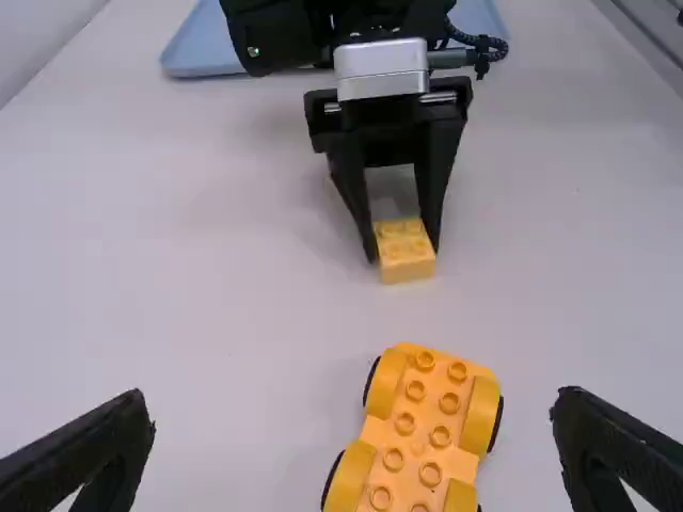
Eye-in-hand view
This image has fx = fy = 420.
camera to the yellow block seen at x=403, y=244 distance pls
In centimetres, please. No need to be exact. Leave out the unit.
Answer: 26
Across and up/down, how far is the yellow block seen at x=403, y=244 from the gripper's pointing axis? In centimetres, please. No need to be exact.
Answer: right: 3, down: 3
